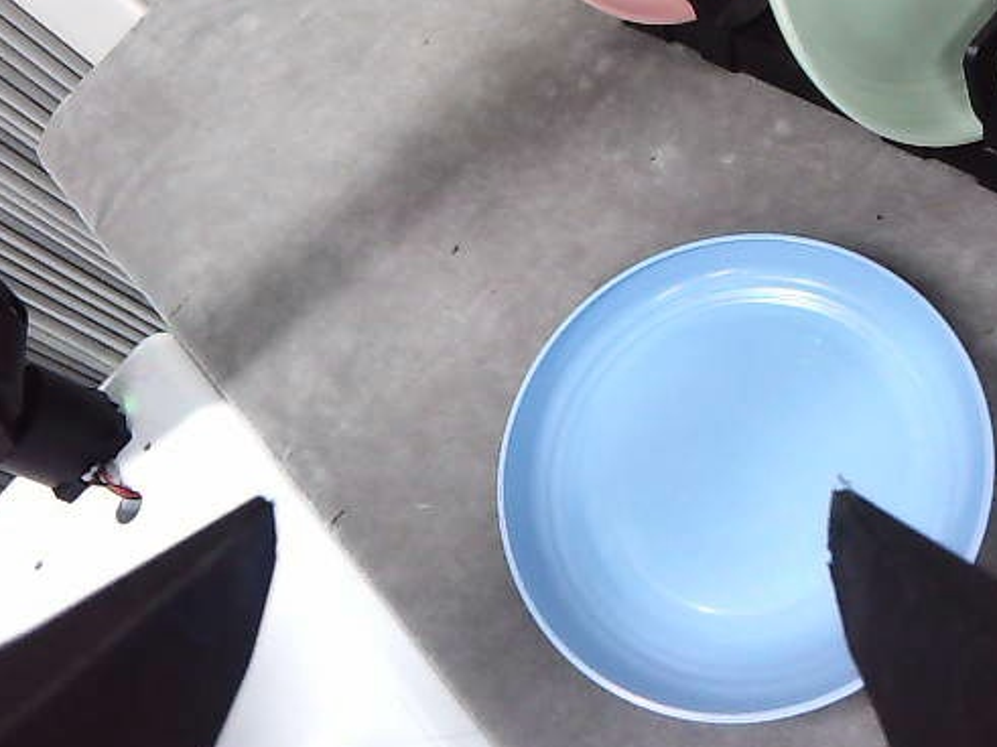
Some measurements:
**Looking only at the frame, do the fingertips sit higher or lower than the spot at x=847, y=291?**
Lower.

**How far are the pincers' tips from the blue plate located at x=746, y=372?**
About 28.4 cm.

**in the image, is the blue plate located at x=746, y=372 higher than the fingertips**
Yes.

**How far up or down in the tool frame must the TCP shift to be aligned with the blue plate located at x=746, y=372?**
Down by 9.8 cm.

